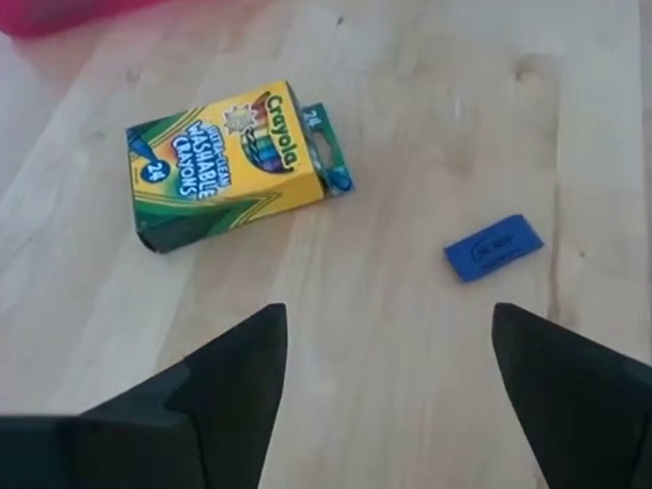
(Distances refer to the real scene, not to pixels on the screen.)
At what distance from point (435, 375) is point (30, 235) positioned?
0.810 ft

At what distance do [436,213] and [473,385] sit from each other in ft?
0.302

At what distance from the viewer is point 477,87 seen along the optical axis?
0.900ft

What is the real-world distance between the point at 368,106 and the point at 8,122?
248 millimetres

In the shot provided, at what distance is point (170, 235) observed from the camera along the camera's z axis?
23.8cm

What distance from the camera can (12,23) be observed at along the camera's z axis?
0.333m

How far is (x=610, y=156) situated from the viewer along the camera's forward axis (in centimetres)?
24.0

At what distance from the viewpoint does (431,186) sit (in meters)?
0.248

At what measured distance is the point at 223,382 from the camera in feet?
0.226

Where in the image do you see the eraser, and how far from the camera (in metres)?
(495, 247), 0.221 metres

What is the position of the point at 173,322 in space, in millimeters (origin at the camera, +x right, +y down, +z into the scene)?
(-79, 41, 235)

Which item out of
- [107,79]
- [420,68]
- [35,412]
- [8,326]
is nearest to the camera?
[35,412]

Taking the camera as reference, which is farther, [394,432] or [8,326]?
[8,326]

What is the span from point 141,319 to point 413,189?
0.164 m

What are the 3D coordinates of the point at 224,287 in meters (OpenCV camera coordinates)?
(-0.054, 0.023, 0.240)

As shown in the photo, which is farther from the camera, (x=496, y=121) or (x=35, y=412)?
(x=496, y=121)

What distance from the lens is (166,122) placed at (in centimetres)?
25.9

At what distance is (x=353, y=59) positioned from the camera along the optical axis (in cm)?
29.9
